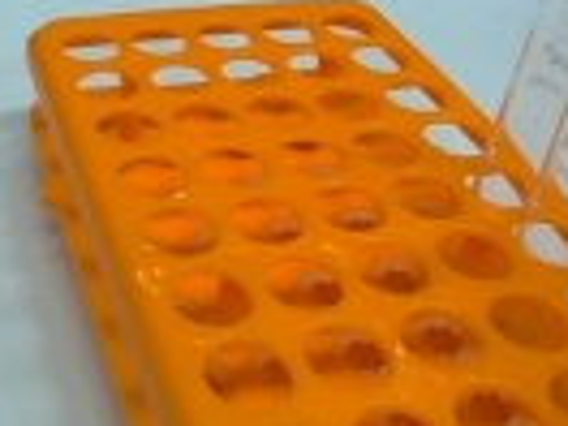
Operator: What's the range from the camera to the point at x=157, y=105? Tell me briefly.
Robot: Somewhere near 26.6 centimeters.
Operator: what is distance between the point at x=148, y=191 and the point at x=131, y=191
Tell me briefly.
Robot: Best guess: 0.6 centimeters.
Operator: Along the viewing direction, how far away is the point at x=522, y=66? Tell me briefly.
Robot: Close to 23.7 centimeters.
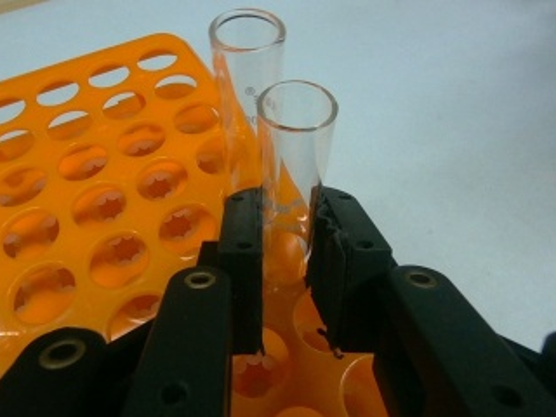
Operator: What's the range from the camera to the point at x=469, y=249? Tell me briefly.
Robot: Somewhere near 17.3 centimeters.
Operator: what is distance between the point at x=469, y=249 and the orange rack at x=14, y=174
Tell me briefly.
Robot: Best guess: 18.8 centimeters.
Operator: Along the viewing direction, how far away is the orange rack at x=14, y=174? Tell me briefly.
Robot: Close to 13.0 centimeters.
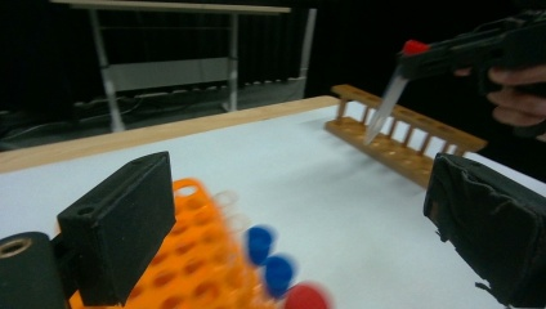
Operator: What's the range from the camera to the red-capped tube at x=386, y=107? Tell me briefly.
Robot: Somewhere near 29.9 centimeters.
Operator: what is distance between the orange rack at x=193, y=271 and the red-capped tube at x=386, y=107
Tell me briefly.
Robot: Best guess: 24.5 centimeters.
Operator: Along the viewing direction, how far away is the point at x=219, y=44? Tell me briefly.
Robot: Close to 203.2 centimeters.
